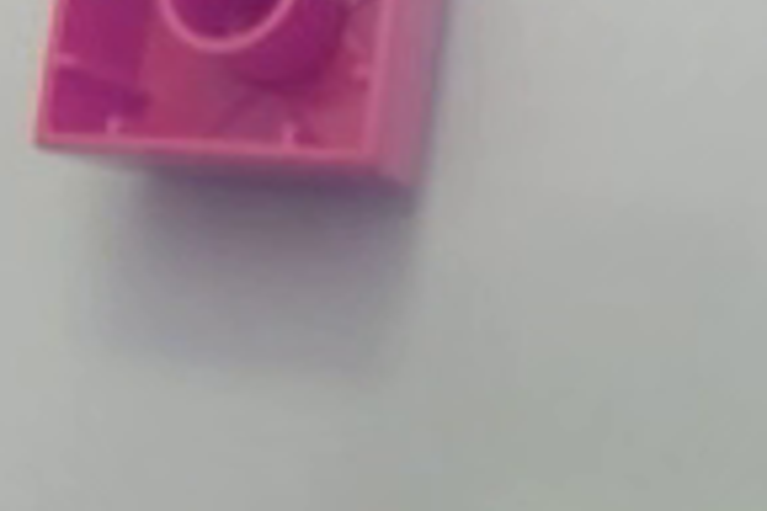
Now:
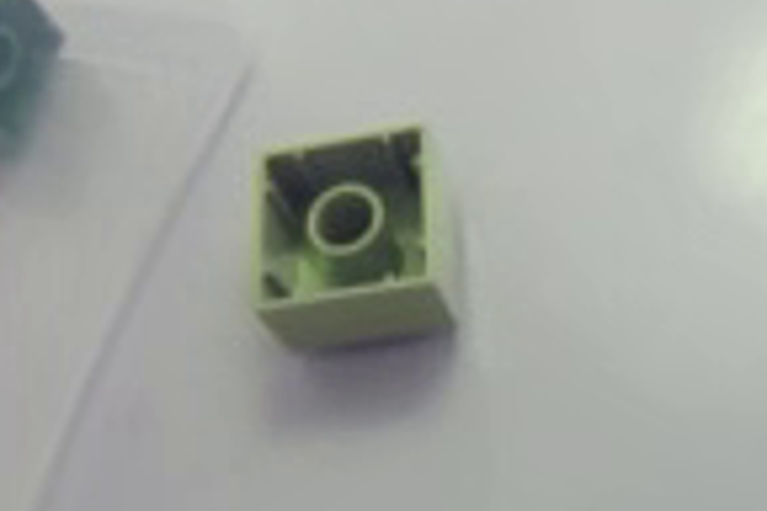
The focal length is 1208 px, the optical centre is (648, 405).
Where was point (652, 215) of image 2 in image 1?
out of view
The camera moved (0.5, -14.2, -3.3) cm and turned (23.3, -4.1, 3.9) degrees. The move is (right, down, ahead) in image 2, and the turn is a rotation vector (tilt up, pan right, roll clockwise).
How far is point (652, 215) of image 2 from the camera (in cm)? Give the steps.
Same point in image 1: out of view, so can't triangulate
Estimated depth ≈ 21.7 cm
